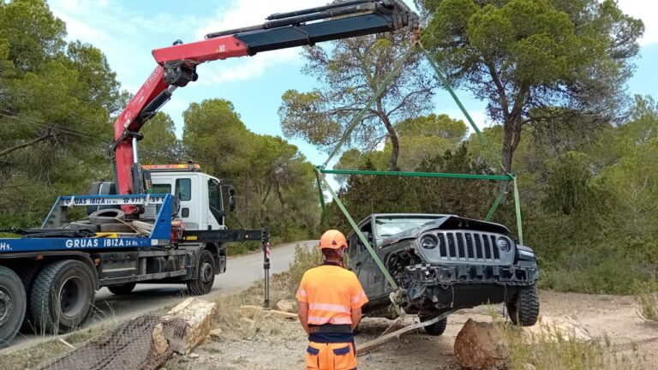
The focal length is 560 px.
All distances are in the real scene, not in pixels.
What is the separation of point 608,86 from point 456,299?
15.5 meters

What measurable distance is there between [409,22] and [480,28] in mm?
7648

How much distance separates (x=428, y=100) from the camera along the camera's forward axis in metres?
20.4

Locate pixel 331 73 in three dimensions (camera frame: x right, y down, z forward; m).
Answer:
(0.11, -4.13, 20.59)

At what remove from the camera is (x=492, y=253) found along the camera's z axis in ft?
18.8

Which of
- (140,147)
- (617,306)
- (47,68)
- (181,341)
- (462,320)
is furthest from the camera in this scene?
(140,147)

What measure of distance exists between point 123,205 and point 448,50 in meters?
11.2

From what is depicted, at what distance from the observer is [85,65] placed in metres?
19.2

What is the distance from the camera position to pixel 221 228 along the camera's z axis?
1446 centimetres

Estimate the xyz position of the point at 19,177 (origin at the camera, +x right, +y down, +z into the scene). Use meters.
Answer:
(-9.89, -0.23, 17.80)

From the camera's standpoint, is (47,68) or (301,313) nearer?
(301,313)

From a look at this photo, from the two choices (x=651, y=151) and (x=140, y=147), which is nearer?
(x=651, y=151)

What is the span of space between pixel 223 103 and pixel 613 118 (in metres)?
20.4

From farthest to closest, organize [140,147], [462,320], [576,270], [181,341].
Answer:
[140,147]
[576,270]
[462,320]
[181,341]

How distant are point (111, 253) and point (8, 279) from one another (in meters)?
2.28

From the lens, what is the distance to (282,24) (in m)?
10.5

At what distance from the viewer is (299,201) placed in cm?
4612

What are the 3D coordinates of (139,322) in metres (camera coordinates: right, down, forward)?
(-2.27, 1.65, 6.67)

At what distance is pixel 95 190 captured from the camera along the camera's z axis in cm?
1216

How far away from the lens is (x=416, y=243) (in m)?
5.61

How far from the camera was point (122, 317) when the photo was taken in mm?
9719

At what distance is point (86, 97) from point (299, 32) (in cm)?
1113

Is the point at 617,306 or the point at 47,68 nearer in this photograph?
the point at 617,306
